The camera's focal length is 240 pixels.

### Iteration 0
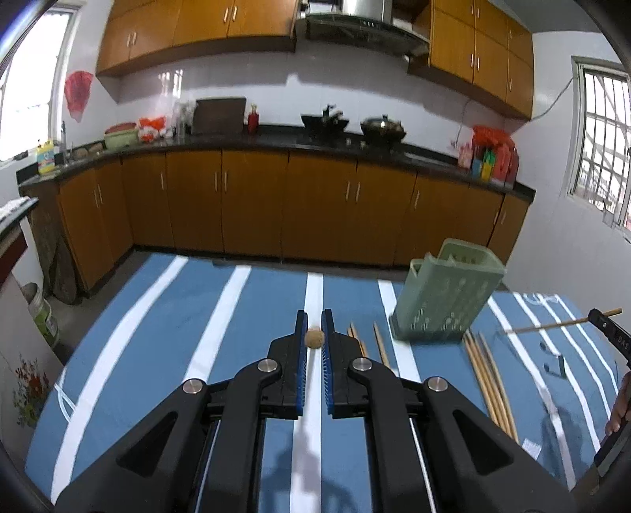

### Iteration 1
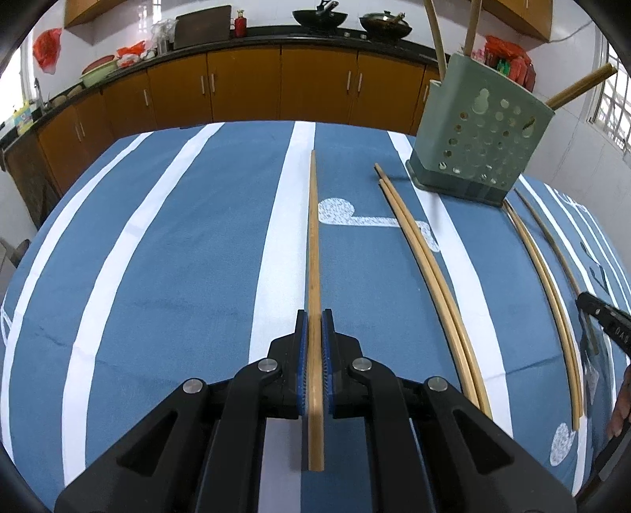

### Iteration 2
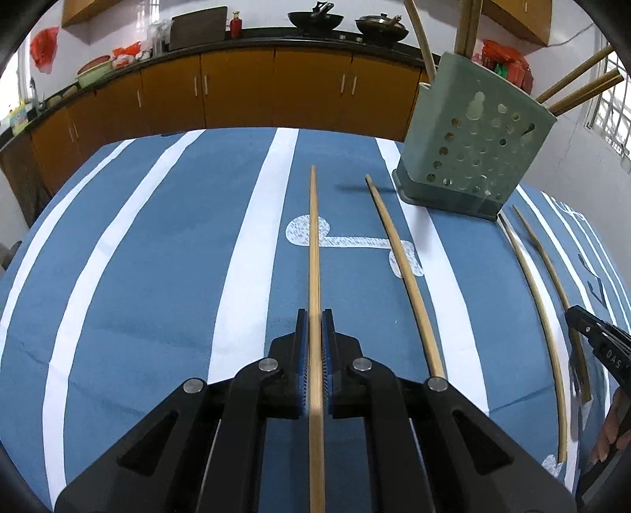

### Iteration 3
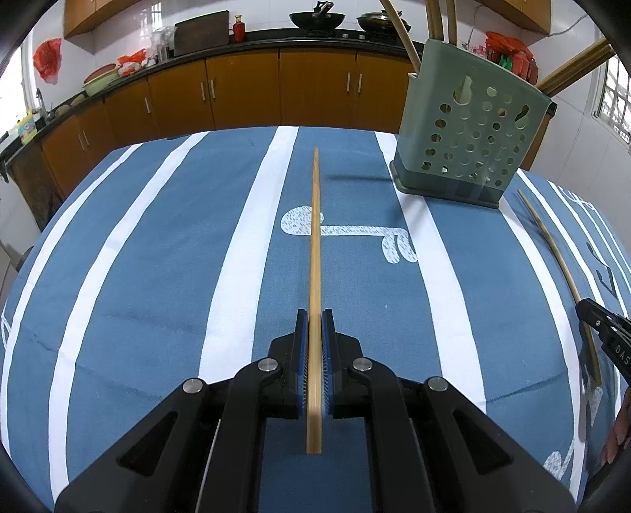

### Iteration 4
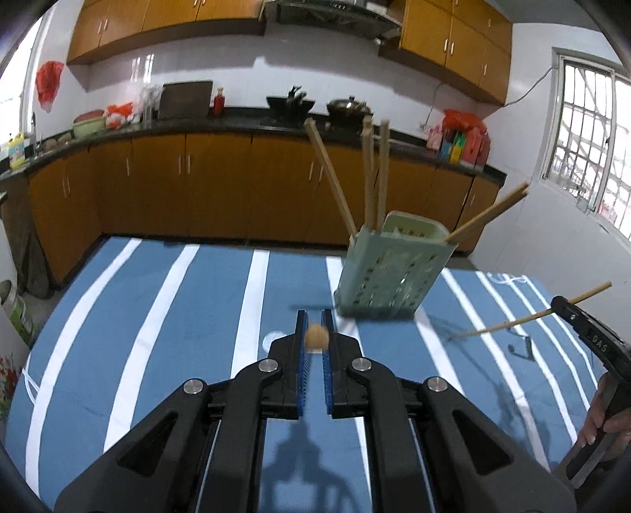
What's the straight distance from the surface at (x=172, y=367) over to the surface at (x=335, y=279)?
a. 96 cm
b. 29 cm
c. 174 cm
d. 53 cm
b
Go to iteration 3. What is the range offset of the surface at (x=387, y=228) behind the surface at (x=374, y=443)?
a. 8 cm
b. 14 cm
b
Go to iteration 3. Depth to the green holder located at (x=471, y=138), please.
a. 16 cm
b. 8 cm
a
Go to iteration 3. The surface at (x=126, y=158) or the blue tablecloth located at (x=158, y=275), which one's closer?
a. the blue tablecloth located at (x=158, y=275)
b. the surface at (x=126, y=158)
a
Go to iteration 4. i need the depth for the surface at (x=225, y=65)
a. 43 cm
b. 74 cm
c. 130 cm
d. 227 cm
c
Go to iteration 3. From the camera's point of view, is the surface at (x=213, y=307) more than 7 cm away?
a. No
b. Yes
b
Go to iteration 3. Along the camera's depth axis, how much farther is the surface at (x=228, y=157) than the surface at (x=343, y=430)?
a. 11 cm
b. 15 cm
b
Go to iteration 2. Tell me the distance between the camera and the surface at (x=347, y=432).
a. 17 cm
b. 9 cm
b
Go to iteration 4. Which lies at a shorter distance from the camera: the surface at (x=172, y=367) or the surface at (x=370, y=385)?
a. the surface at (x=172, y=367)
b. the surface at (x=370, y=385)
b
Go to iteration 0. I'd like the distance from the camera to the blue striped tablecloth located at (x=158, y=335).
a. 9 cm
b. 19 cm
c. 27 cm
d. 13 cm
c
